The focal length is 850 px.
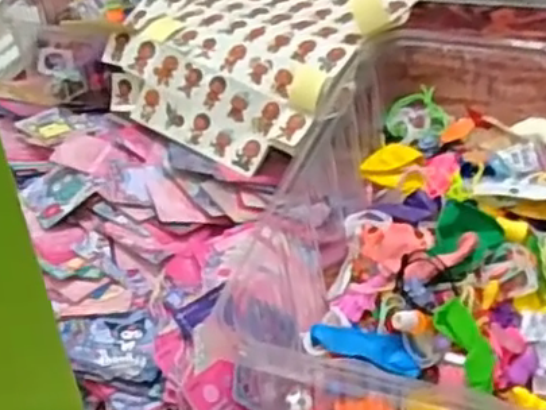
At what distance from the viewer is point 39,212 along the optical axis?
804 mm

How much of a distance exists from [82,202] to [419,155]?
0.319 meters

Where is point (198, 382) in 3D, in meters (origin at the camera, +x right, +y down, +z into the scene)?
(-0.058, 0.135, 0.636)

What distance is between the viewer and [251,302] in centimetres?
67.6

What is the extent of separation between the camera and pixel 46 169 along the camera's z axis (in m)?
0.857

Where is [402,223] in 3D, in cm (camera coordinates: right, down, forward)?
(11.0, 1.7, 75.2)

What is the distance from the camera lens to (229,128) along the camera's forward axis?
2.824 ft

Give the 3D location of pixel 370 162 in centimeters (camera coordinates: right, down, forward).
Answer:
(8.9, -3.9, 81.4)

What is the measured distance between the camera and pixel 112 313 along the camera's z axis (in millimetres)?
725

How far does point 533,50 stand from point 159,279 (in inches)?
16.06

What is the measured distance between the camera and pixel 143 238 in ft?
2.551

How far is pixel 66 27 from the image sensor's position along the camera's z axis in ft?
3.187

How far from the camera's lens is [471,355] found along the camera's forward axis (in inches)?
24.75

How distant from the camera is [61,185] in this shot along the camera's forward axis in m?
0.824

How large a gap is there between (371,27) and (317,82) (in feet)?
0.263

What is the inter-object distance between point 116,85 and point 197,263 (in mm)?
265

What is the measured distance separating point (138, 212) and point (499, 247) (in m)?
0.326
